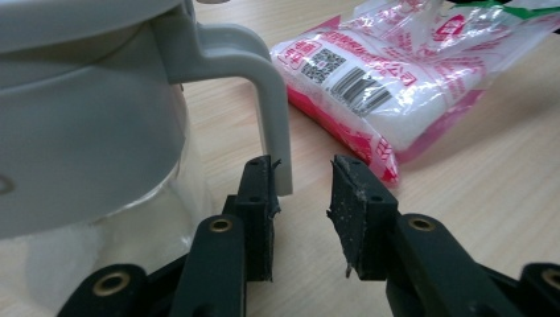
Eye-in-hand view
Looking at this photo, what's the depth of the jug handle at (271, 112), in cm? Answer in a sentence. -> That's 8.4 cm.
What depth would a depth sensor at the camera report for the point at (221, 85), in cm? Answer in a sentence. -> It's about 23.8 cm away.
Need depth of the point at (225, 86) from the camera. Use cm. Answer in a sentence. -> The depth is 23.6 cm.
How do the point at (421, 246) and the point at (498, 159) compare, which is closer to the camera? Answer in a sentence. -> The point at (421, 246) sits closer.
